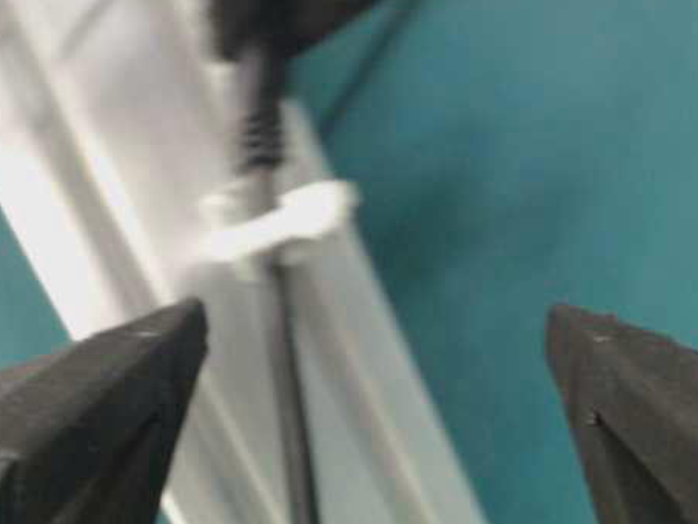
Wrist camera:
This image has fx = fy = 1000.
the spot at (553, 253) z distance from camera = 0.27 m.
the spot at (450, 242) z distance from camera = 0.26 m.
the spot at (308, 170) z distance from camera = 0.24 m.
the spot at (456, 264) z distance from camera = 0.26 m.
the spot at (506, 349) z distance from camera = 0.26 m.
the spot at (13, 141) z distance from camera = 0.21 m.
